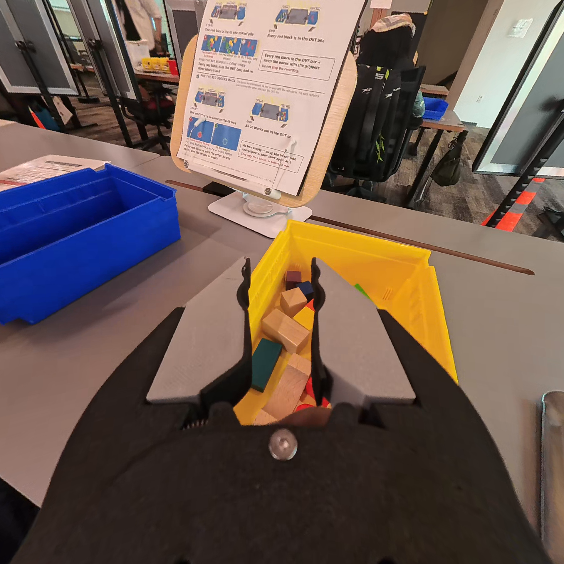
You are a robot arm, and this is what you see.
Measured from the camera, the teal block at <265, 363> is 29.4 cm away.
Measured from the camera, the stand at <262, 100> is 40.0 cm away.
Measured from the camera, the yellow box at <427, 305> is 28.3 cm away.
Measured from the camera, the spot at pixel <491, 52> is 431.0 cm away.
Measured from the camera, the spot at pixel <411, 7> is 489.4 cm away.
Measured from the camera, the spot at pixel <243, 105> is 41.4 cm away.
